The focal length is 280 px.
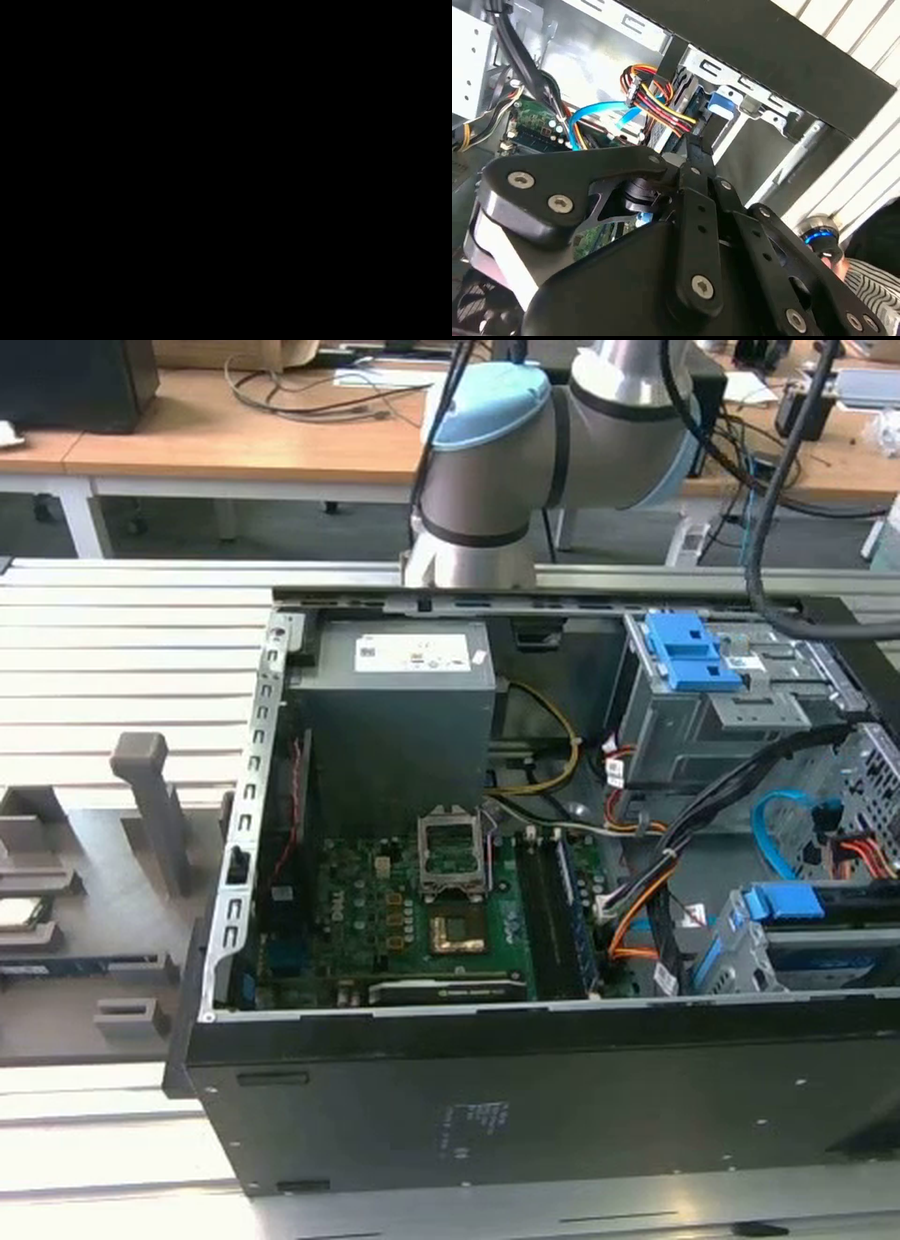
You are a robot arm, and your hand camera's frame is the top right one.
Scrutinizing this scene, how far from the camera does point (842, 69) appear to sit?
0.151 meters

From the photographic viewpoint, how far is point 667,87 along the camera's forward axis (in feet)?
0.754

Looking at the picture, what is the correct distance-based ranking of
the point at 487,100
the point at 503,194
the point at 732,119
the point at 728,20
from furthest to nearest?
the point at 487,100 > the point at 732,119 > the point at 728,20 > the point at 503,194

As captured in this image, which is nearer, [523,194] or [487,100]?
[523,194]

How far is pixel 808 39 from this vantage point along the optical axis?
14.3cm

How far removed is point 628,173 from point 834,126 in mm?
135

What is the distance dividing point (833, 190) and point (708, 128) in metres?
0.315

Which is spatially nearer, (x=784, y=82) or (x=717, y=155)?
(x=784, y=82)

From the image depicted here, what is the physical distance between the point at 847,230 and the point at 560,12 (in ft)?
1.682

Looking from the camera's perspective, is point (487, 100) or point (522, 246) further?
point (487, 100)

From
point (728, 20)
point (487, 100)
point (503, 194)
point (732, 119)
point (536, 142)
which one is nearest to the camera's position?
point (503, 194)

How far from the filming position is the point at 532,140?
322mm

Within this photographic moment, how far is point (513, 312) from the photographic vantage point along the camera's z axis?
1.099 feet

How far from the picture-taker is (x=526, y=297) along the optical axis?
6.1 cm

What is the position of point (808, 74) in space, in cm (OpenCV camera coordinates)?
(7.4, -5.1, 15.2)

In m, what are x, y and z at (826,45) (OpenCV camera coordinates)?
(0.080, -0.064, 0.145)

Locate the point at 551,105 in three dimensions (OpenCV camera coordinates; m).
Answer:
(-0.116, -0.058, 0.259)

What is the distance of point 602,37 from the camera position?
11.73 inches

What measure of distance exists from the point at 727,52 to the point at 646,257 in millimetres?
117

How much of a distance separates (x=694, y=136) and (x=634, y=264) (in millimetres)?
98

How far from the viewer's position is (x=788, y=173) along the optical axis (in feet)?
0.619

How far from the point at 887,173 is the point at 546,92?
459 mm

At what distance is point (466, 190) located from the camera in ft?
1.036
